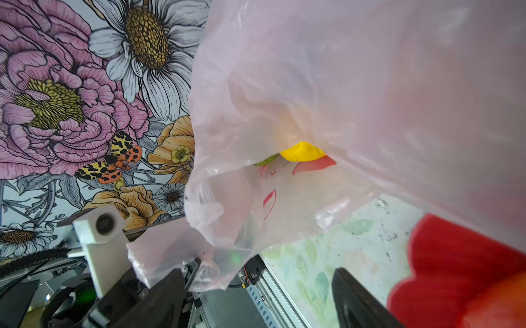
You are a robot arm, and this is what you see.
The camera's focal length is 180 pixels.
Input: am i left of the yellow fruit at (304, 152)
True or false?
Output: True
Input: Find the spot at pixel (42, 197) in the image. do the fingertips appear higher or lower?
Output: Lower.
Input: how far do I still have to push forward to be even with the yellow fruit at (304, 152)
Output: 12.8 centimetres forward.
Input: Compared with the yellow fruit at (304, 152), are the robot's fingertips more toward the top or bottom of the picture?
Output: Bottom.
